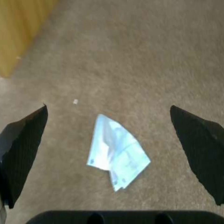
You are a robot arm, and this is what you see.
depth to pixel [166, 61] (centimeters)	46
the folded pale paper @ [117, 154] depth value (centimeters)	32
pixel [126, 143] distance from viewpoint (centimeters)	33
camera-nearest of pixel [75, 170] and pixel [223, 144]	pixel [223, 144]
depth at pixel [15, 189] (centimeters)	7
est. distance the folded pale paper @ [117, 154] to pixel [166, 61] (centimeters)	27
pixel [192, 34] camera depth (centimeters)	51
